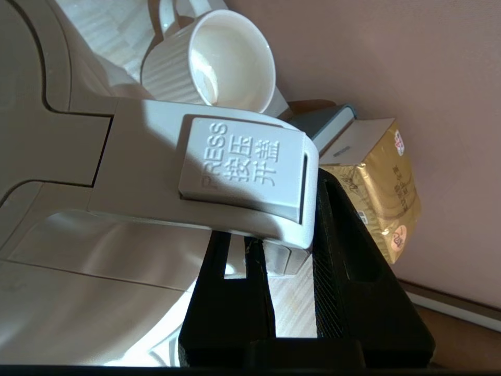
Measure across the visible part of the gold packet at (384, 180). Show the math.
Real size ≈ 13.6 cm
Edges: (347, 127), (415, 225)
Size in pixels = sqrt((415 - 347)^2 + (225 - 127)^2) = 119 px
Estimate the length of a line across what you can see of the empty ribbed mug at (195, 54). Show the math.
Real size ≈ 11.0 cm
Edges: (150, 49), (274, 65)
Size in pixels = sqrt((274 - 150)^2 + (65 - 49)^2) = 125 px
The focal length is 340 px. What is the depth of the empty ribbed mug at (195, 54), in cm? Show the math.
Depth = focal length * real size / size in pixels = 340 * 11.0 / 125 = 29.9 cm
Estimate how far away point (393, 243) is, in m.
0.36
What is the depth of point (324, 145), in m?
0.37
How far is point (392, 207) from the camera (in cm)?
35.2
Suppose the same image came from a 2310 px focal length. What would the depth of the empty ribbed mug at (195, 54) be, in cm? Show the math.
Depth = focal length * real size / size in pixels = 2310 * 11.0 / 125 = 203.3 cm
